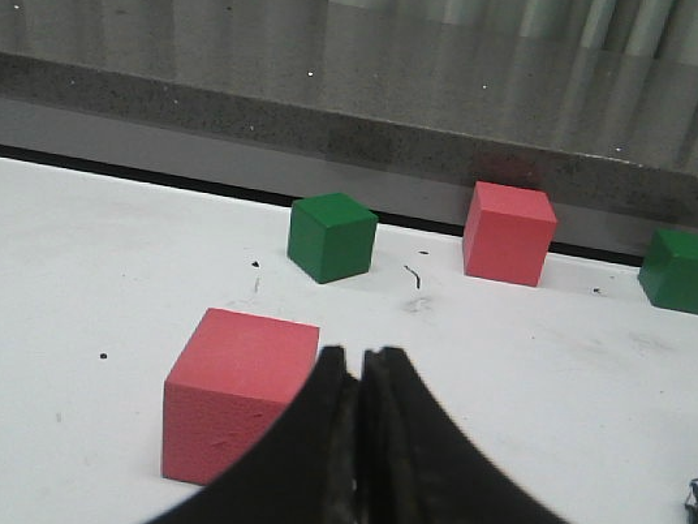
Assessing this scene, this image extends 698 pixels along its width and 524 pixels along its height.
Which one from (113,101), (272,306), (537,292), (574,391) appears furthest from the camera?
(113,101)

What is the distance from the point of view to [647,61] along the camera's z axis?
1.017 metres

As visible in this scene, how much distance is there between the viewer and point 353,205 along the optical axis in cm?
48.7

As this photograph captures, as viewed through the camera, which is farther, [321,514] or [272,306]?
[272,306]

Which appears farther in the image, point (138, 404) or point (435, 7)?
point (435, 7)

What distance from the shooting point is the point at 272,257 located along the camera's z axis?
50.3 cm

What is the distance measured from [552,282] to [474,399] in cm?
18.2

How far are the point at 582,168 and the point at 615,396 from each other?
0.210 m

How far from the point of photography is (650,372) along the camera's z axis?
17.20 inches

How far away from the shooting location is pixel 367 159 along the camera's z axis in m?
0.559

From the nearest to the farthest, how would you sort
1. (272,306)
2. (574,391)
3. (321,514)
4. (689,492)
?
1. (321,514)
2. (689,492)
3. (574,391)
4. (272,306)

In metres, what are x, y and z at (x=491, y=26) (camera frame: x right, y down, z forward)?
(0.246, -0.406, 1.093)

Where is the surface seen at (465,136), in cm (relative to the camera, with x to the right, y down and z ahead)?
(9.9, -10.6, 53.6)

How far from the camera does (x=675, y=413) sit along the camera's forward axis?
15.81 inches

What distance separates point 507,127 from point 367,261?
7.64 inches

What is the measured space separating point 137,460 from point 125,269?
18.1 centimetres

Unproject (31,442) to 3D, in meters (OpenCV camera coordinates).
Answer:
(-0.153, 0.087, 0.318)

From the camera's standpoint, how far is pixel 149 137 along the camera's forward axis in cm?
57.7

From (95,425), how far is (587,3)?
1026 mm

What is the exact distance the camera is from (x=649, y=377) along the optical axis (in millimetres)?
431

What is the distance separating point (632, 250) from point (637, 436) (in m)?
0.239

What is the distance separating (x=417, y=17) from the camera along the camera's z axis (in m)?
1.089

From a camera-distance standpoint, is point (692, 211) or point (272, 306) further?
point (692, 211)
